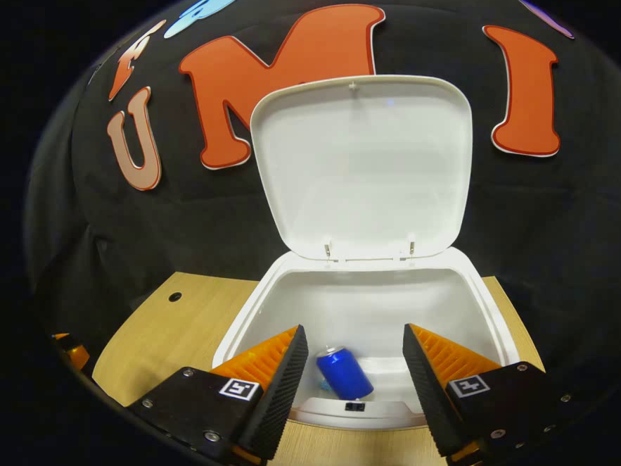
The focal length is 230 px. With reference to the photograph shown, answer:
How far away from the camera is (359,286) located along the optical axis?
238mm

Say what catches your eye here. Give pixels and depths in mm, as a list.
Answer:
- pop can (345, 372): 243 mm
- lid (359, 167): 181 mm
- garbage bin (364, 304): 255 mm

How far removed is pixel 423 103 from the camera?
13.1 centimetres

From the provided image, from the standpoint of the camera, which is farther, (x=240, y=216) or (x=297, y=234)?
(x=240, y=216)

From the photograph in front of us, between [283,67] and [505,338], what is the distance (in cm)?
40.9

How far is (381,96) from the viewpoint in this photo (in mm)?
138

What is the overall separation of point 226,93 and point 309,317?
39.5 cm

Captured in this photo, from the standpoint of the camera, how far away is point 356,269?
8.70 inches

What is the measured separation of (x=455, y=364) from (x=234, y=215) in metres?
0.47

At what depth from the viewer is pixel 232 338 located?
0.458ft

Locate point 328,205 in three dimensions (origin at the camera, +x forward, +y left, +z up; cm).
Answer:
(21.0, -1.7, 2.9)

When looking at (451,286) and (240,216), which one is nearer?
(451,286)

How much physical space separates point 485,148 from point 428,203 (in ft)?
0.68

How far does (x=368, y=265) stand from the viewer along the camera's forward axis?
0.22 metres

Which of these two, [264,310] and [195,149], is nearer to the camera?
[264,310]

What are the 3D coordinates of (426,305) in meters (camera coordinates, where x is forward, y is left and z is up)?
(0.228, -0.134, -0.099)

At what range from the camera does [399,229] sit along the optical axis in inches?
7.98

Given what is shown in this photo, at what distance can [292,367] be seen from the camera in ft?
0.35
